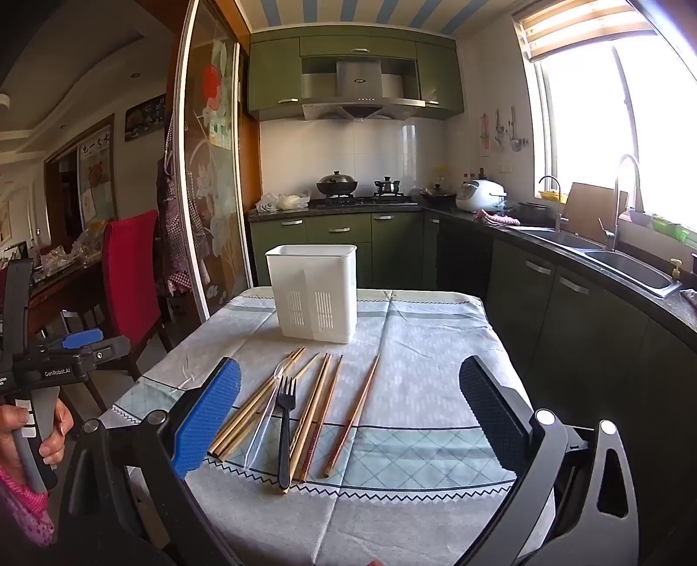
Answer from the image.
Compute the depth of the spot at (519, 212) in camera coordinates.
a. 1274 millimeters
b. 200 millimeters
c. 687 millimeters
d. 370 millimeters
a.
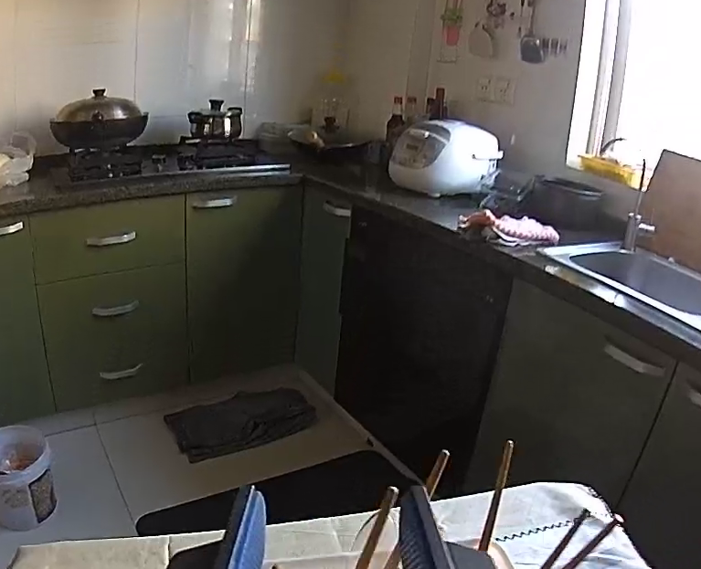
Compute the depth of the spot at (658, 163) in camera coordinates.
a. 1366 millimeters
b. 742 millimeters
a.
